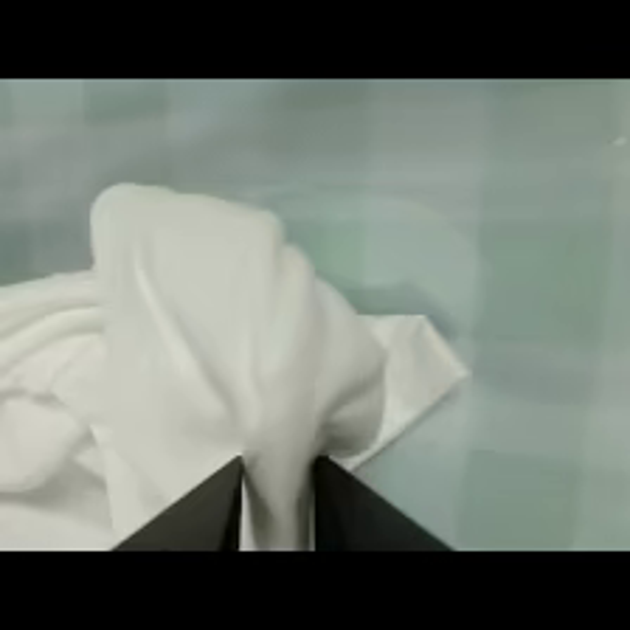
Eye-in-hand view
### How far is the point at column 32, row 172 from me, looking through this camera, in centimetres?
about 27.6 cm

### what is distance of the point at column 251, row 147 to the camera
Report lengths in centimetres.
about 23.3 cm

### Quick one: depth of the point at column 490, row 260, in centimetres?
about 20.9 cm

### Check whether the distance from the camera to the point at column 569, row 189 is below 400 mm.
yes

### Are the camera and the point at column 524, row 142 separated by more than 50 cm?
no

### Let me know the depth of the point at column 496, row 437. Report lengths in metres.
about 0.223 m

